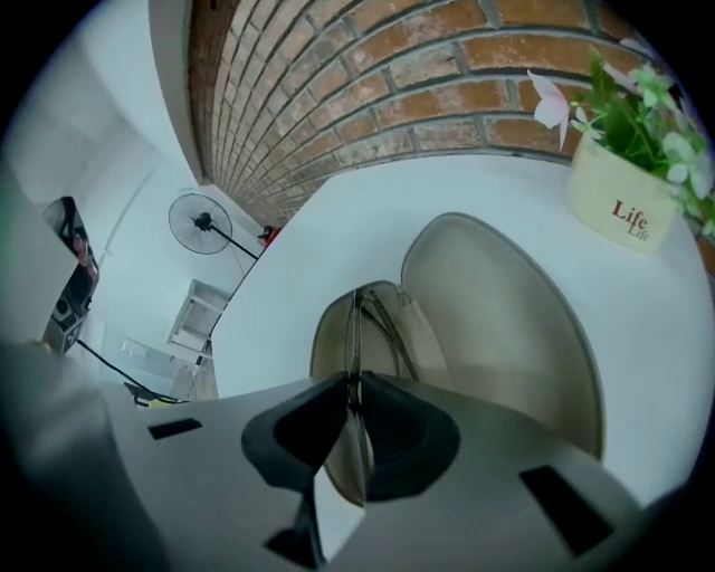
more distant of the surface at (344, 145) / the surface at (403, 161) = The surface at (344, 145)
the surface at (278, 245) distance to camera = 399mm
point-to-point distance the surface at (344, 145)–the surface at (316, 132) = 92mm
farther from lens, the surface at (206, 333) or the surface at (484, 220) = The surface at (206, 333)
